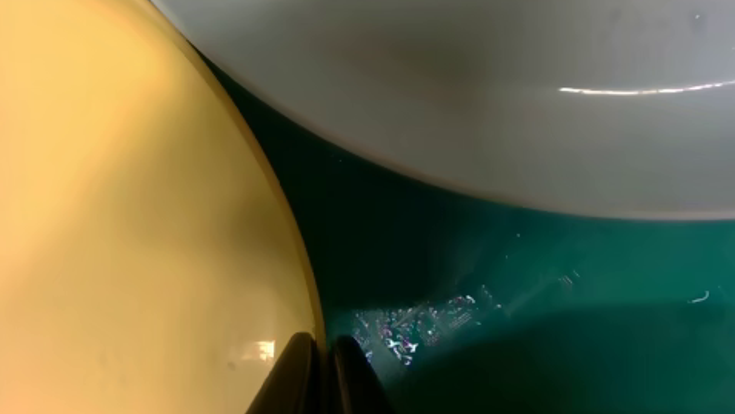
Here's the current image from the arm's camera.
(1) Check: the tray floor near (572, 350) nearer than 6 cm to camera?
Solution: No
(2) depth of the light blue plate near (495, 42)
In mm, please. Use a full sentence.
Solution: The estimated depth of the light blue plate near (495, 42) from the camera is 87 mm.
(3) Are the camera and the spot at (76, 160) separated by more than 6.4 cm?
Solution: Yes
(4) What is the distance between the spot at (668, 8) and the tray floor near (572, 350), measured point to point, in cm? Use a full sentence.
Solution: A straight line from the spot at (668, 8) to the tray floor near (572, 350) would be 6.7 cm long.
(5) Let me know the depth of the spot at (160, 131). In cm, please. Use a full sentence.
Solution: The z-distance from the camera to the spot at (160, 131) is 10.1 cm.
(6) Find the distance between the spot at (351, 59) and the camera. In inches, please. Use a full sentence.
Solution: From the viewpoint of this photo, the spot at (351, 59) is 3.5 in away.
